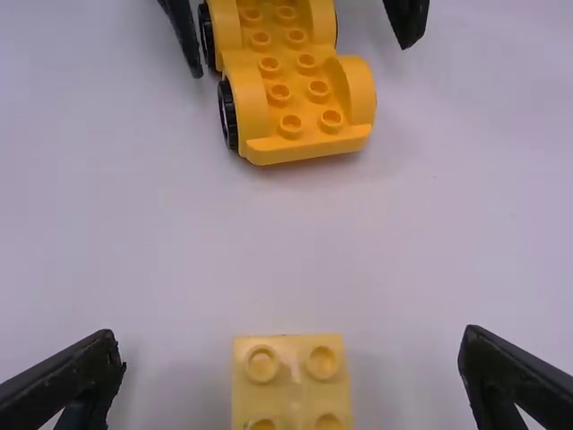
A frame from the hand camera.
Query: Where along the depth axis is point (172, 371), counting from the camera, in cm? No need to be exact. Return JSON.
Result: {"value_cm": 11}
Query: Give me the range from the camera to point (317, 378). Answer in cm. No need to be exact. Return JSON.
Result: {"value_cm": 9}
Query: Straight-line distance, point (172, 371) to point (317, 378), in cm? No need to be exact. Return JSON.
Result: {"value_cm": 5}
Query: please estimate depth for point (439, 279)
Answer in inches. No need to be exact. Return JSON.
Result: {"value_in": 5}
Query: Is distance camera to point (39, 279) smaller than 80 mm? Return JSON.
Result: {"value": false}
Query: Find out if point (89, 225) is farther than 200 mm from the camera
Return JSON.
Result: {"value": false}
